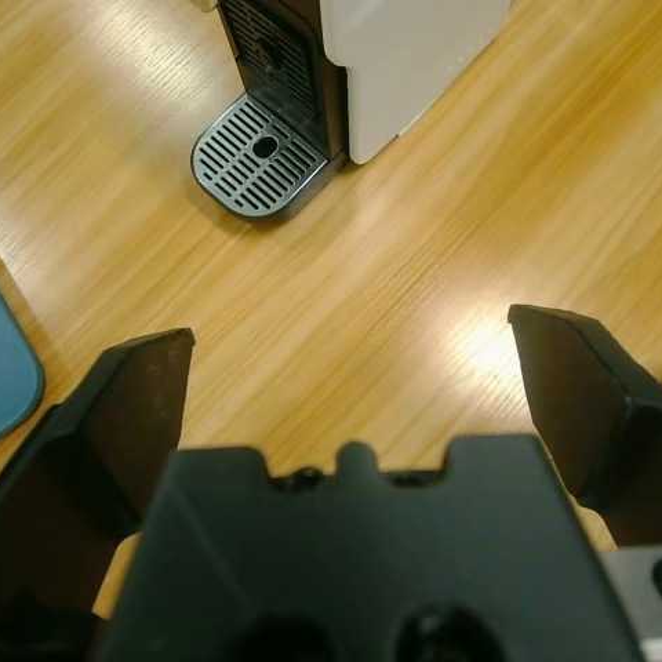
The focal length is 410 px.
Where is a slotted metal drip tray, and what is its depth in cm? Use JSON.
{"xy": [254, 164], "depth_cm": 29.2}
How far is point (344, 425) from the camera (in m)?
0.291
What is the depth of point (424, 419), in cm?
29.1
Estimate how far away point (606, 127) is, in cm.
32.4
